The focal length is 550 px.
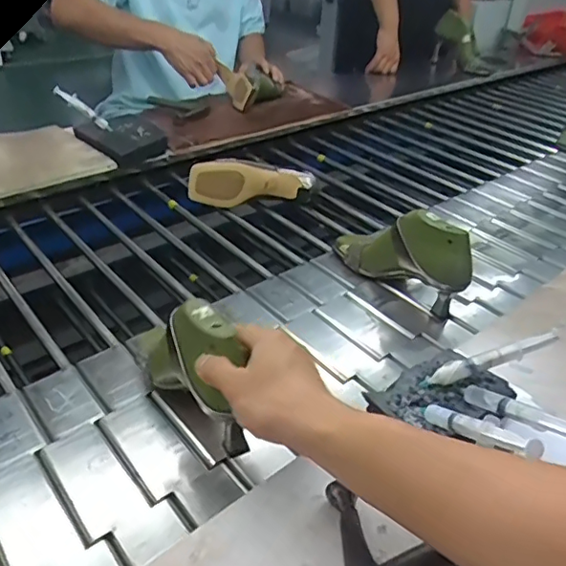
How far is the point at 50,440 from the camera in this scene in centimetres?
57.3

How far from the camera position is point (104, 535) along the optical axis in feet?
1.618

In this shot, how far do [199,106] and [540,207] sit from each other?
2.622 ft

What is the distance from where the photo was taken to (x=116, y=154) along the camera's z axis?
1041 millimetres

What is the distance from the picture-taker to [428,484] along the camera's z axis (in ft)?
1.207

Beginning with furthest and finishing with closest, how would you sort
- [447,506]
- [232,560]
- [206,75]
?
[206,75], [232,560], [447,506]

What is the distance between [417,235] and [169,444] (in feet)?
1.362

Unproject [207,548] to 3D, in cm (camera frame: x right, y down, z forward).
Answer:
(-5.8, 20.6, 43.1)

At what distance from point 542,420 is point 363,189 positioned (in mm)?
731

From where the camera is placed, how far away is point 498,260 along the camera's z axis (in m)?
0.923

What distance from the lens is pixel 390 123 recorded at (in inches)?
58.90

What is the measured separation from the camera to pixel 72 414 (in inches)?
23.66

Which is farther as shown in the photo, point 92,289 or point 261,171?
point 92,289

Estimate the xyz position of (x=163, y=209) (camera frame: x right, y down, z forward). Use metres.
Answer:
(-0.236, -0.144, 1.090)

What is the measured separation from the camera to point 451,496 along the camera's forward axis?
0.361 m

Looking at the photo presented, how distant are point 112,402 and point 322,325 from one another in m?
0.289

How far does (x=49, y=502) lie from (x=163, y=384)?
0.510ft

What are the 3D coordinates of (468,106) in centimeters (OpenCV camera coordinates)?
(55.0, -52.2, 164.1)

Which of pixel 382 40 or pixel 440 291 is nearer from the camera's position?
pixel 440 291

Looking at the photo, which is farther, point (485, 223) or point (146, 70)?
point (146, 70)

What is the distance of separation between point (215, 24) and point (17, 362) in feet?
3.713

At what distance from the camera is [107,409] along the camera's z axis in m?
0.612

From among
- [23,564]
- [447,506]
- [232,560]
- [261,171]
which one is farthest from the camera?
[261,171]
